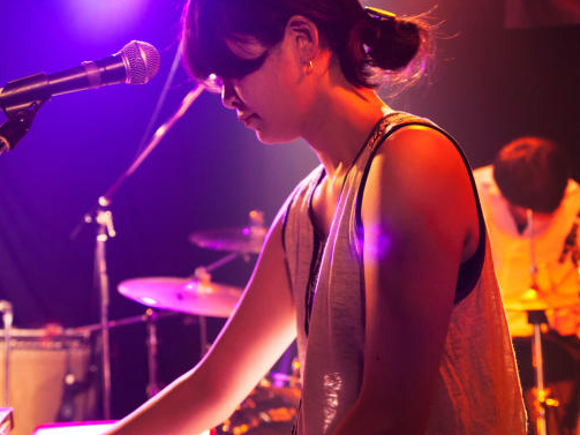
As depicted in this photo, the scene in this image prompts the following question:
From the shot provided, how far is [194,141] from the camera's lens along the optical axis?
22.0 ft

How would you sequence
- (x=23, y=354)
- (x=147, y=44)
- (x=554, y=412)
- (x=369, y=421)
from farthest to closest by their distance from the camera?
(x=23, y=354) > (x=554, y=412) > (x=147, y=44) > (x=369, y=421)

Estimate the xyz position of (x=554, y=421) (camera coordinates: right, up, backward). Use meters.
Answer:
(1.22, -0.96, -4.63)

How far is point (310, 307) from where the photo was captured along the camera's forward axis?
1.56m

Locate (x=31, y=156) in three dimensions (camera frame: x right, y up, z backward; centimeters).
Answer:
(-191, 45, -680)

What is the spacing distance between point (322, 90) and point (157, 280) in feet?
12.9

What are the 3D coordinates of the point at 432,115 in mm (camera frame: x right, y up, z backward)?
(935, 676, -6479)

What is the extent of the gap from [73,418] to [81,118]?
2.20 meters

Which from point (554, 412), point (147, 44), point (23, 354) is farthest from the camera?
point (23, 354)

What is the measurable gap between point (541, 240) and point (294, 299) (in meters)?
3.69

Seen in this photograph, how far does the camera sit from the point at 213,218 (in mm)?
6747

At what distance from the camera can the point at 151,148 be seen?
21.9 feet

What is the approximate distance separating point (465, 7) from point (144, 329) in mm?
3062

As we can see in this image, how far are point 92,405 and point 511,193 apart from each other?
2.98 meters

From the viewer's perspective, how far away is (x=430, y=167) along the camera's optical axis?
1376 mm

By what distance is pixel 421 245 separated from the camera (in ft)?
4.37

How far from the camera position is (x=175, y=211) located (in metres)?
6.73

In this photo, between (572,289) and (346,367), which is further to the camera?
(572,289)

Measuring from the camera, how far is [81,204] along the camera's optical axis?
6817 millimetres

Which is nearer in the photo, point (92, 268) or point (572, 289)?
point (572, 289)

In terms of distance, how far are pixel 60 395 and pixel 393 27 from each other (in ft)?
16.1

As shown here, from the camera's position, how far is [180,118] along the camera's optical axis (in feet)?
21.9
